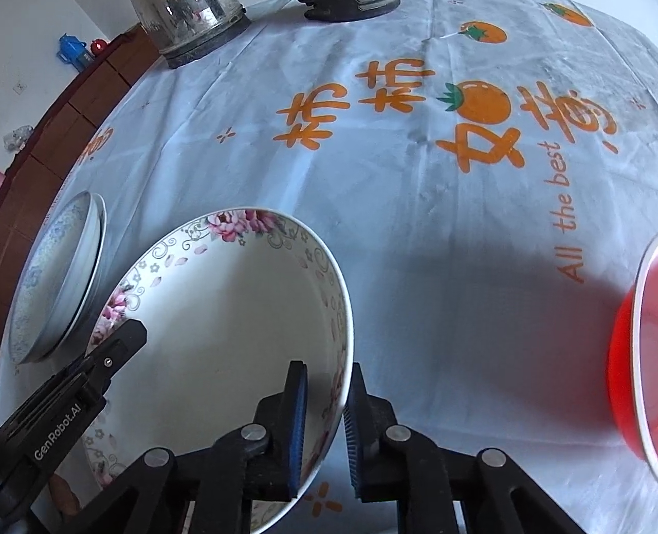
1. the depth at the surface at x=564, y=135?
(A) 16.6 cm (B) 29.2 cm
A
2. Where along the depth axis is the surface at x=59, y=330, counting from the camera?
(A) 53.7 cm (B) 9.6 cm (C) 17.0 cm (D) 30.2 cm
C
3. Does the surface at x=198, y=41 appear closer to the camera than the surface at x=398, y=297 in this picture?
(A) Yes (B) No
B
4. the depth at the surface at x=420, y=216?
(A) 17.0 cm (B) 24.9 cm
A
5. Can you tell how far the surface at x=464, y=214 is from the camera?
(A) 16.3 cm (B) 3.5 cm (C) 1.6 cm (D) 7.6 cm
A
6. Measure how far the surface at x=398, y=297 and the surface at x=420, y=216 are from each other.
(A) 1.0 cm (B) 2.2 cm (C) 4.9 cm
C
7. Please report the distance between the lens and the surface at x=124, y=112.
(A) 39.2 cm (B) 14.6 cm (C) 8.9 cm (D) 23.9 cm
A
